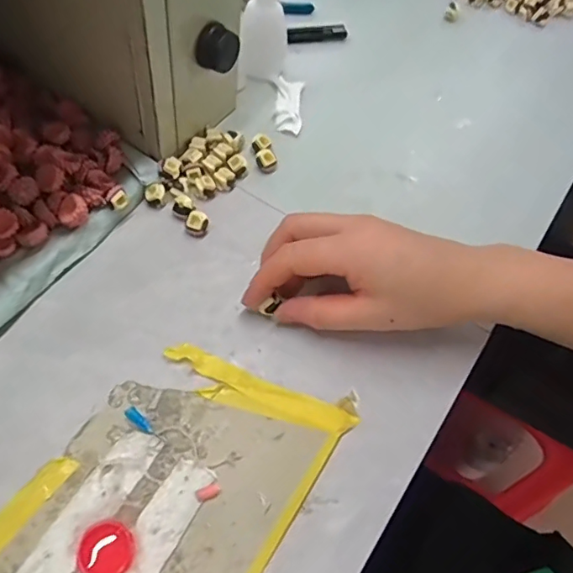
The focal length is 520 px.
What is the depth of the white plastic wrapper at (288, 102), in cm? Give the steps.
Opposite edges: (283, 77), (280, 132)
Actual size ≈ 4.9 cm
Apparent size = √((283 − 280)² + (132 − 77)²) = 55 px
Distance = focal length × actual size / apparent size = 520 × 4.9 / 55 = 46.3 cm
